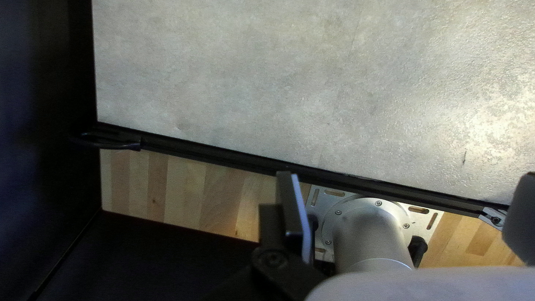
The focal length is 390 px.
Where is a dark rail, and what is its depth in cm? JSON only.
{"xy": [228, 156], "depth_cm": 52.1}
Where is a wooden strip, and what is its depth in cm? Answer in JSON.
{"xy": [191, 191], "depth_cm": 57.6}
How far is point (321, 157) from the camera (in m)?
0.51
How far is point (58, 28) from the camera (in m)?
0.60
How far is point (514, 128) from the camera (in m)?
0.46
